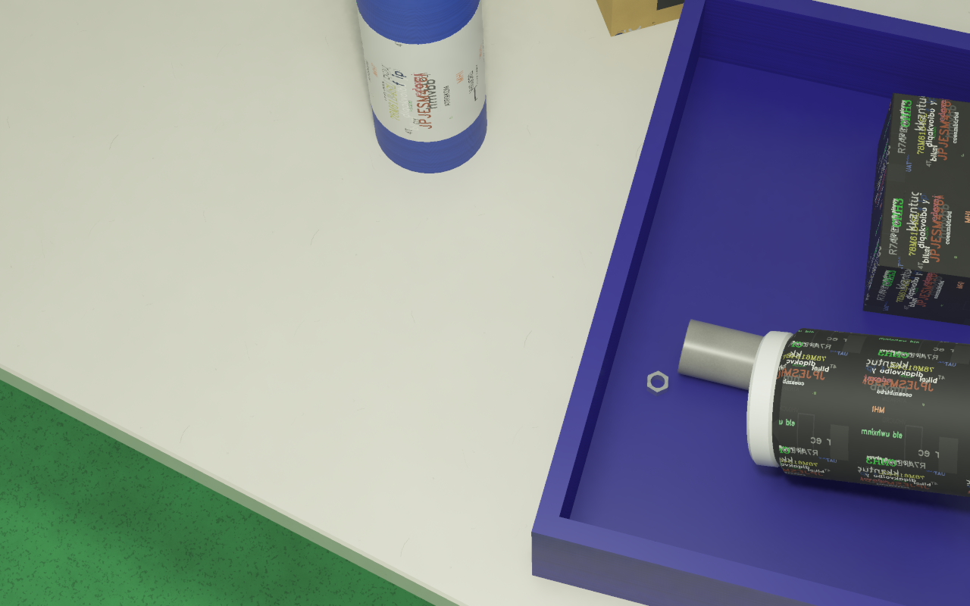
The Euclidean distance from the jar @ <862, 409> to the nut @ <660, 377> measures 0.16m.
The camera's distance to the nut @ <660, 377> comes out to 1.20m.
In the real scene, the point at <947, 185> and the point at <460, 141> are separated by 0.31m, point to point.
Relative to the jar @ <862, 409>, the point at <695, 274> is further back by 0.17m.
The distance of the point at <119, 354> from the point at <444, 125> is about 0.25m.
The point at <460, 141> has a depth from the camera of 1.26m.
The vector from the point at <732, 217> to the point at <188, 150> has a length of 0.37m.
